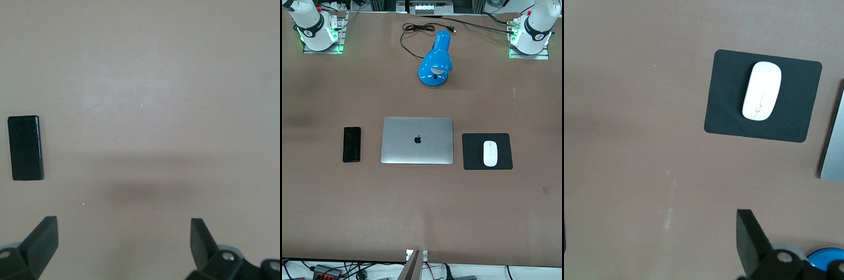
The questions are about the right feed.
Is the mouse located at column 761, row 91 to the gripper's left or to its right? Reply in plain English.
Relative to the end effector, the mouse located at column 761, row 91 falls on the right.
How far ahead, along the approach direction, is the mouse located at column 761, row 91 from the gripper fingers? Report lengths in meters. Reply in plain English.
In the pointing direction, the distance still to close between the jaws and the mouse located at column 761, row 91 is 0.385 m.
